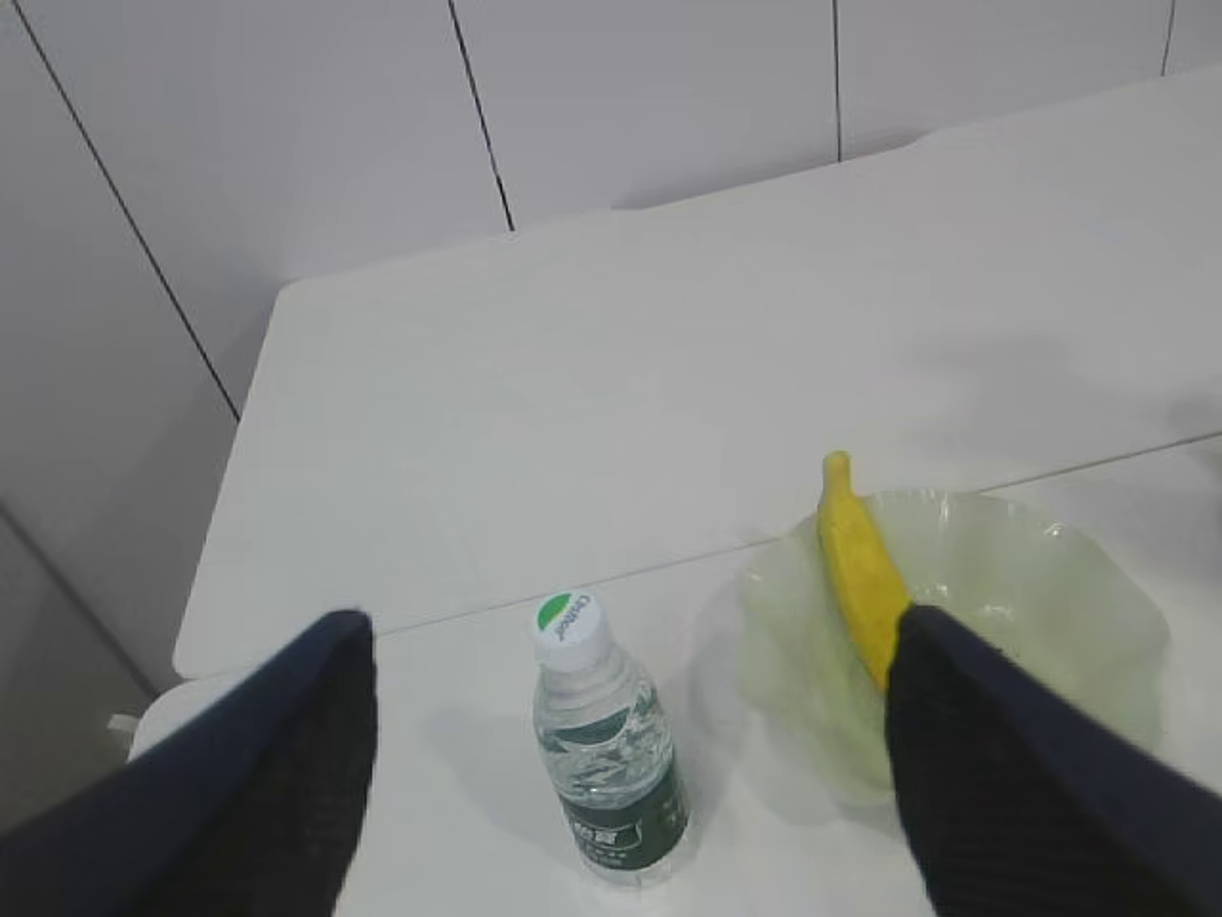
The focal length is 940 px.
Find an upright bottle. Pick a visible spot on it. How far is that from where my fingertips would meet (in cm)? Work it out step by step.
Where the fingertips would meet: pixel (631, 676), depth ≈ 12.0 cm
Upright bottle: pixel (608, 742), depth ≈ 40.5 cm
Ahead = object depth - fingertip depth = 40.5 - 12.0 = 28.5 cm
Right of the fingertips ≈ -0.5 cm
Down from the fingertips ≈ 10.3 cm
Total distance = √(ahead² + right² + down²) = √(28.5² + (-0.5)² + 10.3²) = 30.3 cm
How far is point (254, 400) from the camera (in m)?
0.918
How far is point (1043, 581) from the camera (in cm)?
54.6
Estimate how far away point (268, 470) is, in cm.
81.9
